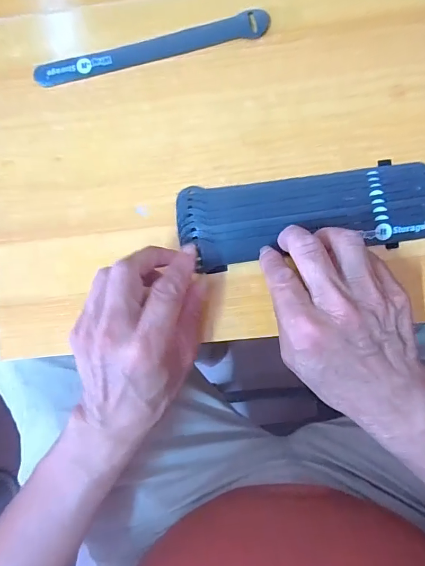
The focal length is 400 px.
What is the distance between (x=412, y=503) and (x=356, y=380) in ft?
0.64

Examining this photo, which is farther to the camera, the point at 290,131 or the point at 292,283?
the point at 290,131

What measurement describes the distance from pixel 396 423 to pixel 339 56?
288 millimetres

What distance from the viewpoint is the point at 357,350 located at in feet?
0.80

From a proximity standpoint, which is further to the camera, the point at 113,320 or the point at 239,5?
the point at 239,5

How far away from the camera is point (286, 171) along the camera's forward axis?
326 millimetres

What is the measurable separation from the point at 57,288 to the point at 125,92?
17.8cm

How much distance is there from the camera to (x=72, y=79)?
34.6 centimetres

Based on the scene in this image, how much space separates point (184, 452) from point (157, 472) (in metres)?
0.03

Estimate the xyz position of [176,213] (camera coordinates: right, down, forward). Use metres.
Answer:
(-0.029, -0.057, 0.327)

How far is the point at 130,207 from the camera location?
1.118 ft

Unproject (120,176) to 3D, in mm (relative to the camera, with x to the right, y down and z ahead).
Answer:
(-78, -91, 340)

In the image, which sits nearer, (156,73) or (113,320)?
(113,320)

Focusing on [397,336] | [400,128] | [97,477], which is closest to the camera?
[397,336]

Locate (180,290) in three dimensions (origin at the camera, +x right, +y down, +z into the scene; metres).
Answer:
(-0.021, 0.005, 0.269)

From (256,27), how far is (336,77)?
7.9 cm

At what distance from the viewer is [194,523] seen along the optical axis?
12.94 inches

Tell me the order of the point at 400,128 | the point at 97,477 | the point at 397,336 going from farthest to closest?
the point at 400,128, the point at 97,477, the point at 397,336

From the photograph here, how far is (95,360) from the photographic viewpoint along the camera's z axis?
0.885 feet

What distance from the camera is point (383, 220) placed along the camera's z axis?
1.003ft

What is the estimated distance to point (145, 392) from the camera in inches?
10.61

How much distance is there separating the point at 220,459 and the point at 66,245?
0.25m

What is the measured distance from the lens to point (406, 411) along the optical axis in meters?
0.25
